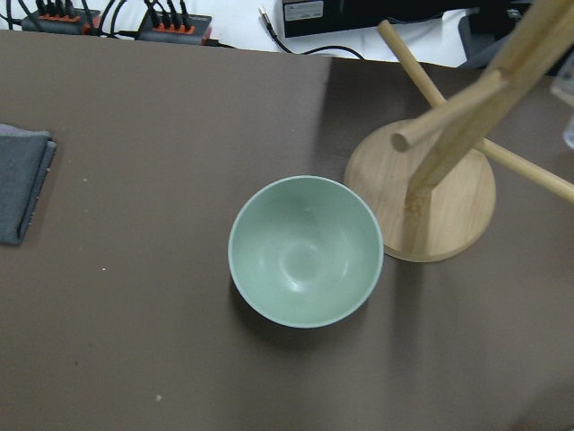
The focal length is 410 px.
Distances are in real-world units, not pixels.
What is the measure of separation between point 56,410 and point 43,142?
10.94 inches

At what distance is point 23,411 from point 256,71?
42.4cm

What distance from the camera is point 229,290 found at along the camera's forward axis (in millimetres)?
416

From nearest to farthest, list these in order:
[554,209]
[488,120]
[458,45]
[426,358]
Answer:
[488,120] → [426,358] → [554,209] → [458,45]

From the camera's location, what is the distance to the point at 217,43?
600mm

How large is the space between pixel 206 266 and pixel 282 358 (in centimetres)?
11.8

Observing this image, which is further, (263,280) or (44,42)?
(44,42)

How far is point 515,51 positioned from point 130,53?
43.5 cm

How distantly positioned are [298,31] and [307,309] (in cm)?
41.2

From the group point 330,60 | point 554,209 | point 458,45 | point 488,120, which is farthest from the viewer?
point 458,45

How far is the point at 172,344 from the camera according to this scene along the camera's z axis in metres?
0.41

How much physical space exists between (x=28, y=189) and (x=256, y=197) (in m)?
0.26

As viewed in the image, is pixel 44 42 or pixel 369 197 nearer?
pixel 369 197

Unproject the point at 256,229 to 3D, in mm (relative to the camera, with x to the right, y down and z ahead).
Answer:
(-30, 14, 392)

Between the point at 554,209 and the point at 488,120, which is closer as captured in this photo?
the point at 488,120

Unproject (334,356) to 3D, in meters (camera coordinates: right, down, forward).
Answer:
(0.044, 0.135, 0.395)

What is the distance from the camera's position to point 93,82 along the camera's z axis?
48.8cm

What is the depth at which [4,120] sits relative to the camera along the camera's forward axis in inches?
18.89

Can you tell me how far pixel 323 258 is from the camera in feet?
1.35

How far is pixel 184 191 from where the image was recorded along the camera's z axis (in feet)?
1.46

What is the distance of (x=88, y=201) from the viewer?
448mm

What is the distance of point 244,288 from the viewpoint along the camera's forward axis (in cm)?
36.2

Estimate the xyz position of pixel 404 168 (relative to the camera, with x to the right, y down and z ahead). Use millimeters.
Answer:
(120, -47, 430)
